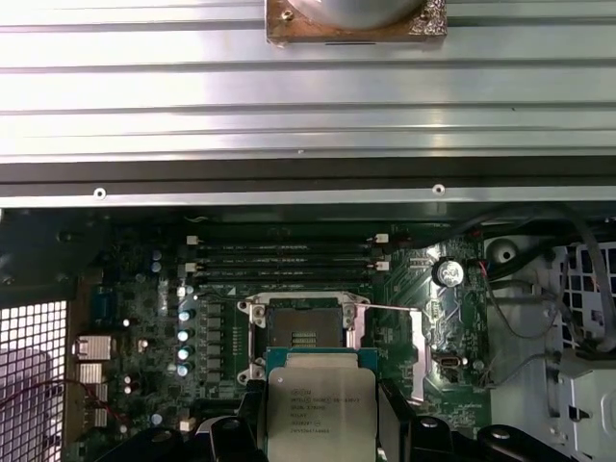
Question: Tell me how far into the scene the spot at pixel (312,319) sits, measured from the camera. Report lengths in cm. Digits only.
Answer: 29.3

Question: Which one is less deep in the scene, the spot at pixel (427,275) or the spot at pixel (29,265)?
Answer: spot at pixel (29,265)

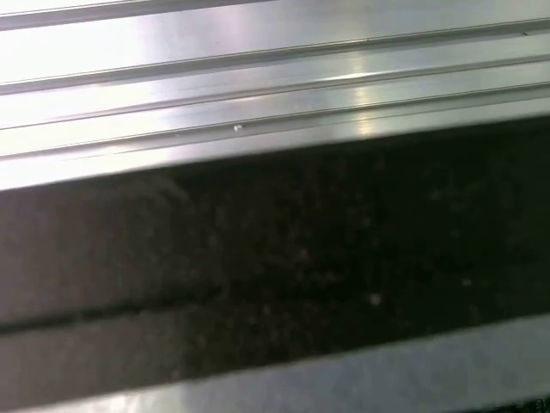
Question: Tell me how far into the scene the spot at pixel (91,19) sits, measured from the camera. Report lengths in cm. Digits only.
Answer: 19.5

